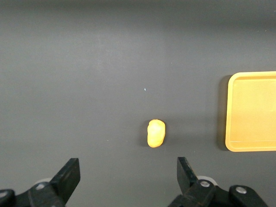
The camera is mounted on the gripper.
Would you mind estimating how wide the potato at (155, 133) is, in inches? -> 2.2 inches
Can you estimate how long the potato at (155, 133) is, in inches? -> 3.6 inches
